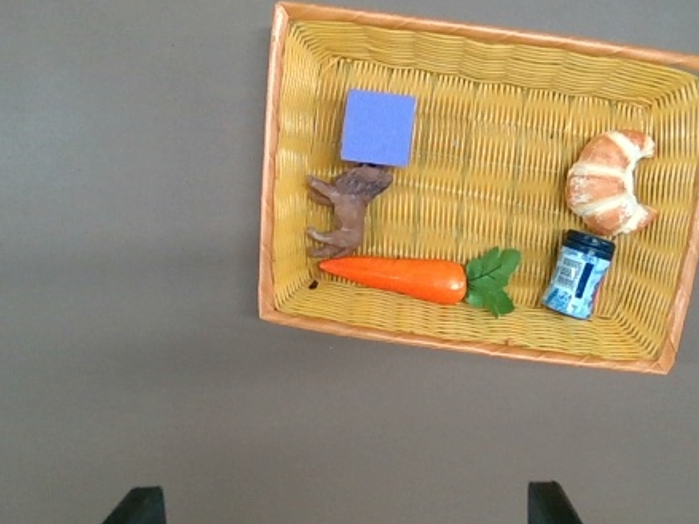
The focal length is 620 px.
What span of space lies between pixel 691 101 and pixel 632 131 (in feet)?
0.179

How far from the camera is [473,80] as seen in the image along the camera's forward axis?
0.581 m

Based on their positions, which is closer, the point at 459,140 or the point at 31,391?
the point at 459,140

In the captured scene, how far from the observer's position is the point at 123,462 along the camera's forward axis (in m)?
0.679

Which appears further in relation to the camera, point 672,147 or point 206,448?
point 206,448

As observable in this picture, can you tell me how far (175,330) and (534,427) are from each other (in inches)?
15.26

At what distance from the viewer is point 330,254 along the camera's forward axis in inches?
23.98

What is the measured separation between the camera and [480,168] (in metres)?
0.596

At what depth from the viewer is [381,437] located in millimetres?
649

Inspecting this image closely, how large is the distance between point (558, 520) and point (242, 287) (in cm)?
53.5

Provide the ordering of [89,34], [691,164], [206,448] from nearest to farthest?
[691,164] < [89,34] < [206,448]

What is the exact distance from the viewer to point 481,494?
0.650m

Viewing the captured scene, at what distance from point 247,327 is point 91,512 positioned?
27.9 centimetres

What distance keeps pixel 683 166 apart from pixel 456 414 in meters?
0.328

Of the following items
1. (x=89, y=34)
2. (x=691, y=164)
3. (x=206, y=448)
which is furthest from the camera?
(x=206, y=448)

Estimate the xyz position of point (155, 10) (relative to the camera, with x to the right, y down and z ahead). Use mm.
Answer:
(-185, -240, 602)

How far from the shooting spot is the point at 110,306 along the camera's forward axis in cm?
65.3

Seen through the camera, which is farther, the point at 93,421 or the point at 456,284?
the point at 93,421

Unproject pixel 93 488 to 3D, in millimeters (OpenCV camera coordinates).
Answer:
(-279, 248, 687)

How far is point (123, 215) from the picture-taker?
63.6cm

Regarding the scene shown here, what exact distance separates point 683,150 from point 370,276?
0.311m

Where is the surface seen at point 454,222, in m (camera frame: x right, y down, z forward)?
(0.105, -0.039, 0.608)

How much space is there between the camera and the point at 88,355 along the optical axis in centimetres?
66.3
